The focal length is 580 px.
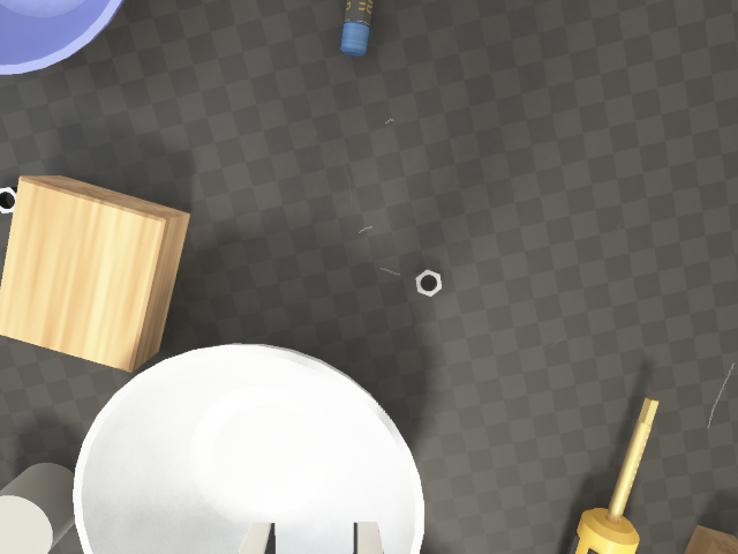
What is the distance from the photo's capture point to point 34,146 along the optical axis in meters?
0.230

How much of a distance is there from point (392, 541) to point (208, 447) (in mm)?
86

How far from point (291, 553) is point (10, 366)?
0.144 meters

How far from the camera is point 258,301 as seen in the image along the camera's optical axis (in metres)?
0.239

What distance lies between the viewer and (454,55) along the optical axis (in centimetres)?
21.8

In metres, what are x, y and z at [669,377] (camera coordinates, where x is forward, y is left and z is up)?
(0.239, -0.123, -0.041)

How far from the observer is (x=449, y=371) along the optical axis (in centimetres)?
24.2

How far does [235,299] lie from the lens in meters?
0.239

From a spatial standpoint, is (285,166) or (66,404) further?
(66,404)

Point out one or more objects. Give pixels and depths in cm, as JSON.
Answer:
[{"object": "nut", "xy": [431, 290], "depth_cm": 23.1}, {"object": "cap", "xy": [36, 509], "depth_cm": 23.1}, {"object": "screwdriver", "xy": [610, 523], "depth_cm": 23.5}, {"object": "bowl", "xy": [243, 459], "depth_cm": 24.8}, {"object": "block", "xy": [89, 270], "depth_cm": 21.0}]

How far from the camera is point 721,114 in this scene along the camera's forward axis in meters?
0.219

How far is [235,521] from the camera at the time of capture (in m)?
0.253

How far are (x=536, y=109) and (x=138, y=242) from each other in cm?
15.5

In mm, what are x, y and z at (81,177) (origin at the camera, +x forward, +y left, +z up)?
(232, 115, 40)

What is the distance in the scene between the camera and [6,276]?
21.2cm

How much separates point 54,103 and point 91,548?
17.0cm
